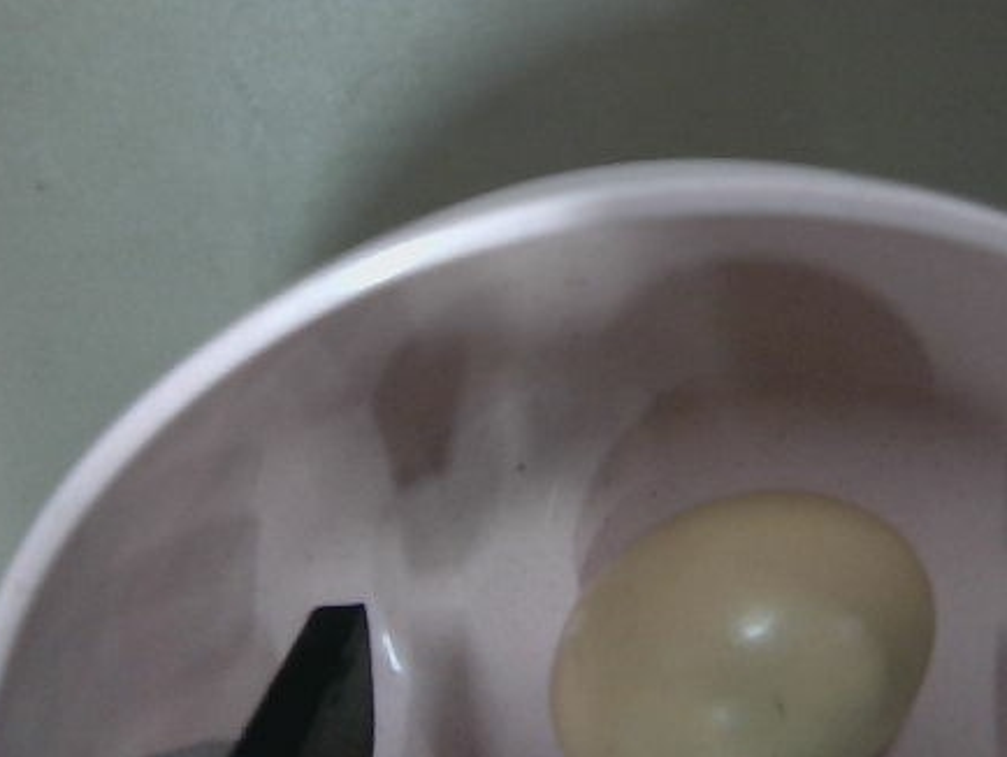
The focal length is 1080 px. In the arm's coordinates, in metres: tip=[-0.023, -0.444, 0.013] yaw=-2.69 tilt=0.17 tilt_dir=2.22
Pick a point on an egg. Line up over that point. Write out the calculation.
Egg: at (743, 649)
Spot straight below the gripper: (690, 629)
Offset right in the picture ≈ 0.006 m
Offset up in the picture ≈ 0.006 m
Picture right, in the arm's axes = (cos(yaw), sin(yaw)) = (cos(-2.69), sin(-2.69)) = (-0.900, -0.436)
Picture up, in the arm's axes = (-sin(yaw), cos(yaw)) = (0.436, -0.900)
Move = offset right × picture right + offset up × picture up = 0.006 × (-0.900, -0.436) + 0.006 × (0.436, -0.900) = (-0.003, -0.008) m
Target = tip + move = (-0.023, -0.444) + (-0.003, -0.008) = (-0.026, -0.452) m
Length of the move = √((-0.003)² + (-0.008)²) = 0.009 m
Lined up already (within 0.02 m)? 0.009 < 0.02, so yes
